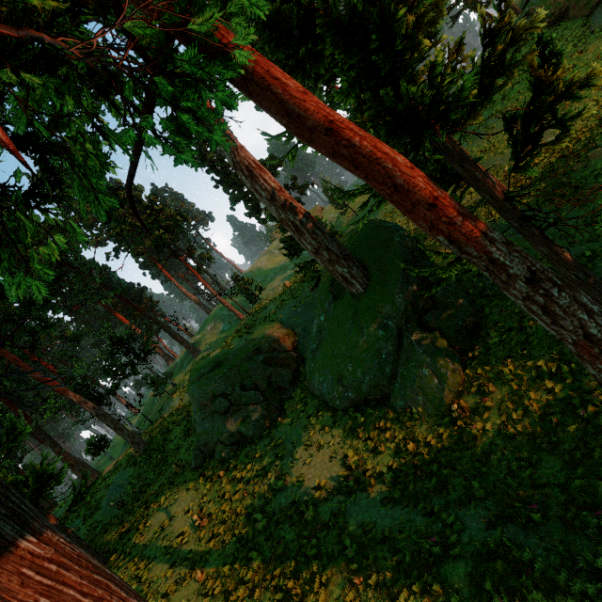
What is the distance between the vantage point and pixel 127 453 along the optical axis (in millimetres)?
27719

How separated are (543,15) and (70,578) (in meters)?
15.4

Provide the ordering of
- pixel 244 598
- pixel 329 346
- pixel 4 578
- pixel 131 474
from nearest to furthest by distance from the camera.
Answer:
pixel 4 578, pixel 244 598, pixel 329 346, pixel 131 474

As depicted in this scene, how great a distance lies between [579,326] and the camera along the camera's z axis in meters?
4.38

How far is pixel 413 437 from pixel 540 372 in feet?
16.0

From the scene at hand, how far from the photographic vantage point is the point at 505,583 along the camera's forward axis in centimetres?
637

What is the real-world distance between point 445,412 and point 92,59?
1296 cm

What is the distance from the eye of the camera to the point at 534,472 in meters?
8.04

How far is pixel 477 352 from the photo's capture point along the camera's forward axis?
40.2 ft

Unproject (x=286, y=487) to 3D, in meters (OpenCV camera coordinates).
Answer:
(-0.60, 7.63, 12.30)

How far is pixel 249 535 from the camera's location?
1159 cm

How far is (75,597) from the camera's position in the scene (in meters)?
4.53

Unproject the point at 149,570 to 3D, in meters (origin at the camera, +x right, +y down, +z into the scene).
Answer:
(-6.47, 11.47, 12.81)

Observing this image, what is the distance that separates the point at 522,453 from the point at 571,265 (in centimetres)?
595

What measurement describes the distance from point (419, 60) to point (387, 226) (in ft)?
24.0

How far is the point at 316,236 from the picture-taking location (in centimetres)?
1491

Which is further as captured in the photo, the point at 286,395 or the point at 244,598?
the point at 286,395

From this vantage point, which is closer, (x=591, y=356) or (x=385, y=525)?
(x=591, y=356)

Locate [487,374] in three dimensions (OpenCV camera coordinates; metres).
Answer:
(6.94, 2.75, 11.20)

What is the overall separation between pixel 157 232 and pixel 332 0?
29.1 m

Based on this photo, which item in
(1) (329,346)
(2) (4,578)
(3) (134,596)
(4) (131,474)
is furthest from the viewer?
(4) (131,474)

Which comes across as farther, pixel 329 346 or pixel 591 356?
pixel 329 346

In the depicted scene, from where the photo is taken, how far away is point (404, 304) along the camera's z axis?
43.6 ft
